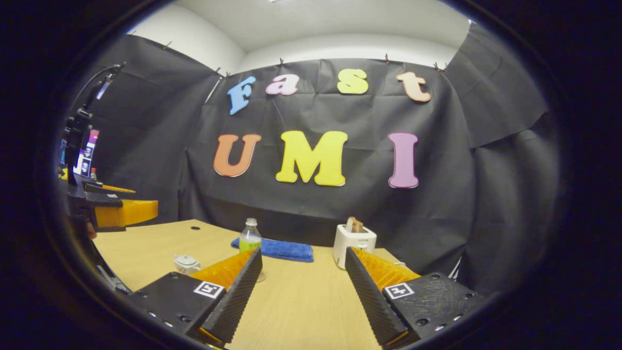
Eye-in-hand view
Prompt: What's the camera-distance offset of pixel (x=336, y=98) beyond pixel (x=426, y=156)?
[A] 10.0 centimeters [B] 21.8 centimeters [C] 14.8 centimeters
Response: B

Prompt: Of pixel (x=311, y=279) and pixel (x=269, y=163), which one is farther from the camera?
[A] pixel (x=269, y=163) [B] pixel (x=311, y=279)
Response: A

Prompt: Could you work out the distance between pixel (x=311, y=279) and pixel (x=336, y=98)?
[A] 72.7 centimeters [B] 51.6 centimeters [C] 36.6 centimeters [D] 102.4 centimeters
Response: D

Prompt: What's the range from the camera to pixel (x=442, y=113)?
[A] 21.4 centimeters [B] 38.7 centimeters [C] 125.7 centimeters [D] 69.7 centimeters
Response: D

Prompt: What distance is pixel (x=404, y=256) from the camera at?
[A] 12.1 centimeters [B] 37.4 centimeters [C] 65.9 centimeters [D] 21.2 centimeters
Response: C

